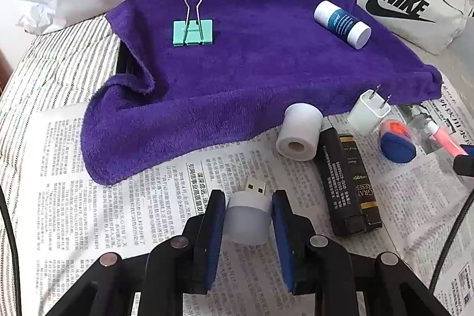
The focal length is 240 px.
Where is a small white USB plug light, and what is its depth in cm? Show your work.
Pixel: (248, 218)
Endpoints: (226, 208), (270, 214)
Apparent size = √((270 - 226)² + (214 - 208)²) = 44 px
Actual size ≈ 2.1 cm
Depth = focal length × actual size / apparent size = 240 × 2.1 / 44 = 11.5 cm
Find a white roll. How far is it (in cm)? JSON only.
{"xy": [299, 131], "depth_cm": 15.2}
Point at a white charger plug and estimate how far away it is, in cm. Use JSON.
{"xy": [369, 110], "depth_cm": 17.5}
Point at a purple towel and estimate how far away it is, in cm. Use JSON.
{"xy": [251, 62], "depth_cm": 22.1}
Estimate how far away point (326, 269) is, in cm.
6.4
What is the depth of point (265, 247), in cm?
13.0
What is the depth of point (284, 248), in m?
0.08
